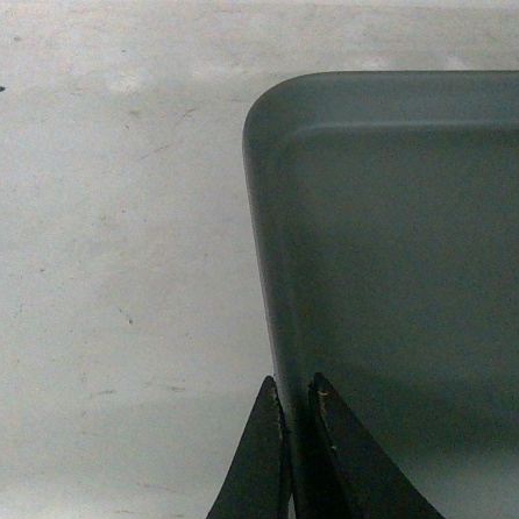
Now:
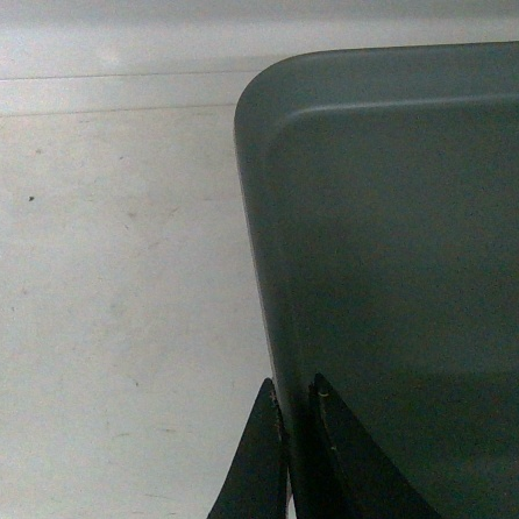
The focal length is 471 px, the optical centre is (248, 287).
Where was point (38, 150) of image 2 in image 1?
[17, 38]
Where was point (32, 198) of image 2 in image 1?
[2, 88]
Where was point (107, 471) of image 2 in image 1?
[79, 445]
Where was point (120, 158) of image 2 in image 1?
[122, 52]
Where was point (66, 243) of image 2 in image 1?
[44, 141]
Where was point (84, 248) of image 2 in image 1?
[67, 148]
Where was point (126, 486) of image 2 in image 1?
[107, 469]
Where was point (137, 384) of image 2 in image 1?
[132, 321]
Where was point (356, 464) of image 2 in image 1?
on the gripper
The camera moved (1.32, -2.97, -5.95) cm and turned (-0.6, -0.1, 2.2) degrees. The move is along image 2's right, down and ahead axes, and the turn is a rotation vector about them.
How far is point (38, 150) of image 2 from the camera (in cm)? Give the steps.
Match in image 1: (17, 38)
Lens distortion: small
Corrected for the turn = (17, 38) rotated by (0.6, 0.1, -2.2) degrees = (7, 41)
Parallax in y = 41 - 150 = -109 px
Pixels from centre = 41 - 287 = -246 px
Depth = (focal length * move down - pixels from centre * move ahead) / parallax = (471 * (-2.97) - (-246) * (-5.95)) / (-109) = (-1398.87 - 1463.7) / (-109) = -2862.57 / (-109) = 26.3 cm
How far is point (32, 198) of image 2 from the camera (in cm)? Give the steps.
Match in image 1: (2, 88)
Lens distortion: small
Corrected for the turn = (2, 88) rotated by (0.6, 0.1, -2.2) degrees = (-6, 92)
Parallax in y = 92 - 198 = -106 px
Pixels from centre = 92 - 287 = -195 px
Depth = (focal length * move down - pixels from centre * move ahead) / parallax = (471 * (-2.97) - (-195) * (-5.95)) / (-106) = (-1398.87 - 1160.25) / (-106) = -2559.12 / (-106) = 24.1 cm
